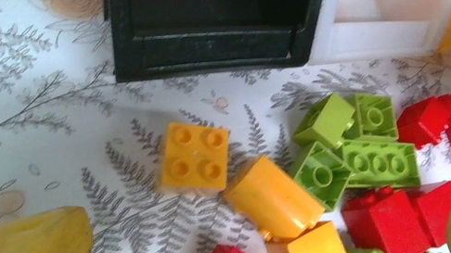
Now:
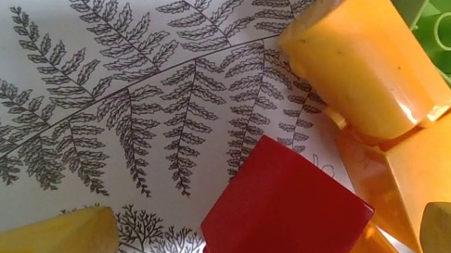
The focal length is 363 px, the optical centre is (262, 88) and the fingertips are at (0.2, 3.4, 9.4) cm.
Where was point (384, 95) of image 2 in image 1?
[282, 213]
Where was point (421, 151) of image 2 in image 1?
[309, 245]
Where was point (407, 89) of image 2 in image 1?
[294, 208]
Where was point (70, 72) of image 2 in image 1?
[107, 204]
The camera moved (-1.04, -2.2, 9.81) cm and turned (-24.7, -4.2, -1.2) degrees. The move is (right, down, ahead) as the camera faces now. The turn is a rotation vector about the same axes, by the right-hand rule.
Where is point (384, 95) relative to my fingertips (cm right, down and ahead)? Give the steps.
In image 1: (282, 213)
Lens distortion: small
With the camera's turn undone = (282, 213) rotated by (24.7, 4.2, 1.2) degrees = (307, 53)
Shift in x = 307 - 384 = -77 px
Pixels from centre = 307 - 262 = 45 px
Depth = (focal length · move right - pixels from centre · move ahead) / shift = (363 · (-1.04) - 45 · 9.81) / (-77) = (-377.52 - 441.45) / (-77) = -818.97 / (-77) = 10.6 cm
Right of the camera = (x - centre x) · depth / focal length = (384 - 262) · 10.6 / 363 = 3.6 cm
Down from the camera = (y - centre y) · depth / focal length = (95 - 88) · 10.6 / 363 = 0.2 cm
From the fingertips = (right, down, depth) - fingertips = (3.6, 0.2, 10.6) - (0.2, 3.4, 9.4) = (3.4, -3.2, 1.2) cm
Would closing now pinch that exact spot? no
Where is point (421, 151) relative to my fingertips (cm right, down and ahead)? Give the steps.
In image 1: (309, 245)
Lens distortion: small
With the camera's turn undone = (309, 245) rotated by (24.7, 4.2, 1.2) degrees = (330, 82)
Shift in x = 330 - 421 = -91 px
Pixels from centre = 330 - 262 = 68 px
Depth = (focal length · move right - pixels from centre · move ahead) / shift = (363 · (-1.04) - 68 · 9.81) / (-91) = (-377.52 - 667.08) / (-91) = -1044.6 / (-91) = 11.5 cm
Right of the camera = (x - centre x) · depth / focal length = (421 - 262) · 11.5 / 363 = 5.0 cm
Down from the camera = (y - centre y) · depth / focal length = (151 - 88) · 11.5 / 363 = 2.0 cm
From the fingertips = (right, down, depth) - fingertips = (5.0, 2.0, 11.5) - (0.2, 3.4, 9.4) = (4.8, -1.4, 2.1) cm
Would closing now pinch that exact spot? no
